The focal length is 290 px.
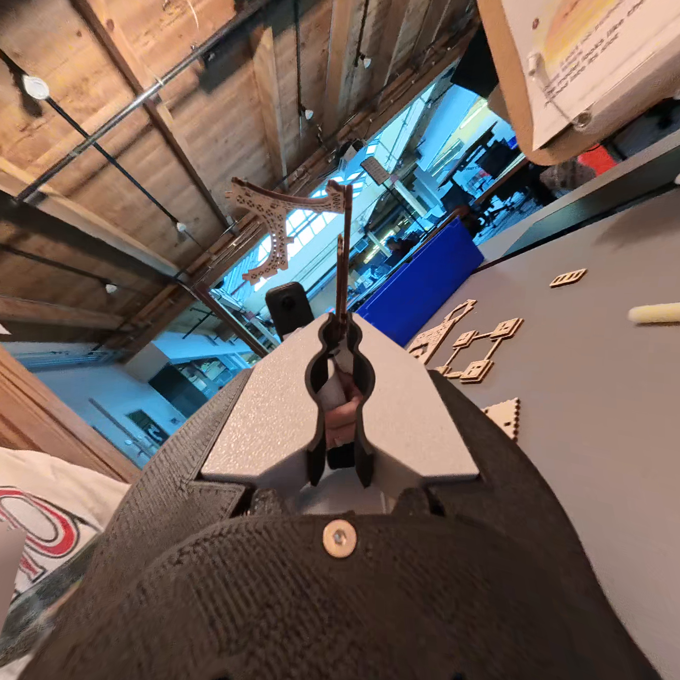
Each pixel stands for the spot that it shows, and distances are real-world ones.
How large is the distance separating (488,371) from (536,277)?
160 mm

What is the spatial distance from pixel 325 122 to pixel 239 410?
6.07 metres

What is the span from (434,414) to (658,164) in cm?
46.2

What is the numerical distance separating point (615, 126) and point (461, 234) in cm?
35.0

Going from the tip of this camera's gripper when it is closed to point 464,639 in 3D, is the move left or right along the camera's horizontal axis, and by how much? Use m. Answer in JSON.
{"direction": "right", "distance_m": 0.017}

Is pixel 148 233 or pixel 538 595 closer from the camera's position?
pixel 538 595

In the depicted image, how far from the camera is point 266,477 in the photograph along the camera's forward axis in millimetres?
64

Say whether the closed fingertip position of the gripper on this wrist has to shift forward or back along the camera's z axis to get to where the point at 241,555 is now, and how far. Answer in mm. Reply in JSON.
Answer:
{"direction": "back", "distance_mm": 105}

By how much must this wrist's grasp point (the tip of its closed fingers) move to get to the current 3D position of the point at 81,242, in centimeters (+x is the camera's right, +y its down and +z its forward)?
(-284.4, -106.0, 298.8)

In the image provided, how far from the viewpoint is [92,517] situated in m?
0.31

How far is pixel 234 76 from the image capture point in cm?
302.4

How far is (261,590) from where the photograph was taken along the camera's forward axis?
4.4cm

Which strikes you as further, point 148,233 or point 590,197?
point 148,233

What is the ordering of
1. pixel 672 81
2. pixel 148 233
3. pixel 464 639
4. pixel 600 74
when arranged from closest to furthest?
1. pixel 464 639
2. pixel 672 81
3. pixel 600 74
4. pixel 148 233

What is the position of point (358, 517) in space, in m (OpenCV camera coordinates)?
(0.004, 0.033, 0.053)

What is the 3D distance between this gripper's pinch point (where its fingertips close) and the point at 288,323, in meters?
0.17

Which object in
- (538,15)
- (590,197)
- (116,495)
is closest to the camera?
(538,15)

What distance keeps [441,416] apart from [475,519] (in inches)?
1.02

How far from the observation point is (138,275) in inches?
168.72

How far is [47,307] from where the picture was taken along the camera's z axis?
133.98 inches

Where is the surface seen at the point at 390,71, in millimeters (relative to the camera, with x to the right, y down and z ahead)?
(840, -4447, 4717)

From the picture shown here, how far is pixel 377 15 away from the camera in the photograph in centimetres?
389.4

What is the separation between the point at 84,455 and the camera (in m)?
0.69

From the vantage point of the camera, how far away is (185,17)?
229.8 cm

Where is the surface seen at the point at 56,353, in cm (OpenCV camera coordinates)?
(-360.4, 17.8, 362.7)

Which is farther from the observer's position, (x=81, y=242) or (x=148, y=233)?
(x=148, y=233)

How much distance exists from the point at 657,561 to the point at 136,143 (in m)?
3.96
